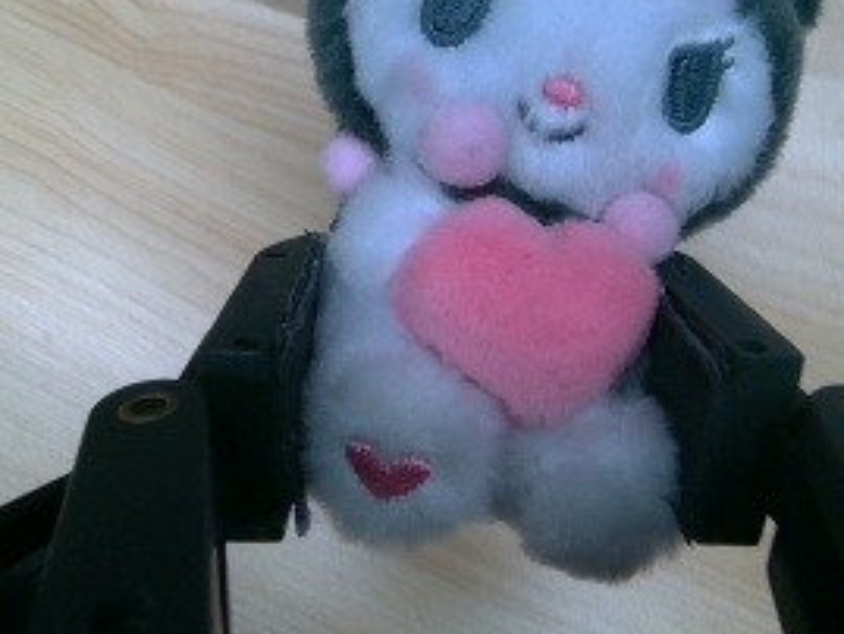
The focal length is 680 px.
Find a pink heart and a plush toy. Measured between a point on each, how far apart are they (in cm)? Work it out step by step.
Pink heart: at (528, 299), depth ≈ 7.2 cm
Plush toy: at (553, 29), depth ≈ 7.0 cm
Difference in the image plane ≈ 2.8 cm
Depth difference = 7.2 − 7.0 = 0.2 cm
Distance = √(difference in the image plane² + depth difference²) = √(2.8² + 0.2²) = 2.8 cm
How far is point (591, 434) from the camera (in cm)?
7.7
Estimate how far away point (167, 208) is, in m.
0.19
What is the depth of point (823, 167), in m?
0.18
